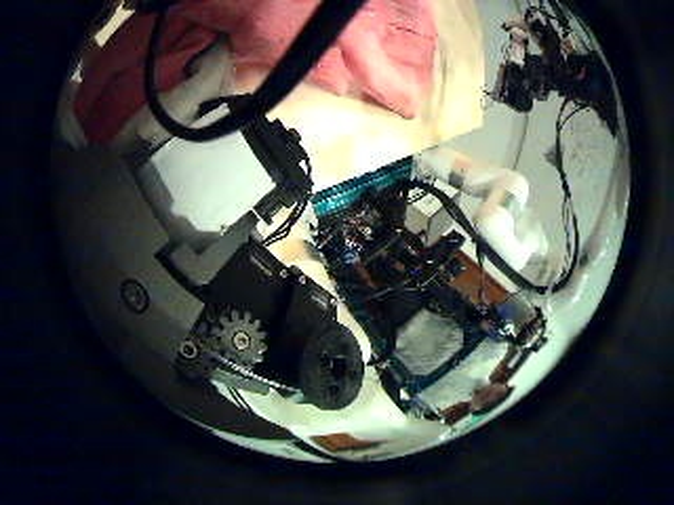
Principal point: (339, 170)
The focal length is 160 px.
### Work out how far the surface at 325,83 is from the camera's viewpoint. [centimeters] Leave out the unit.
22.4

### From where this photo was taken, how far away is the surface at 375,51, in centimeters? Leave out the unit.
20.5

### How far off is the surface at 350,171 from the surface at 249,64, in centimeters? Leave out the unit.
25.9

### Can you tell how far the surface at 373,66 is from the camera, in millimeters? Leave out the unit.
213

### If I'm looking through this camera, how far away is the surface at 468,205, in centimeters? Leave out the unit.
113.2

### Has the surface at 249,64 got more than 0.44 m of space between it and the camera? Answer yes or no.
No.

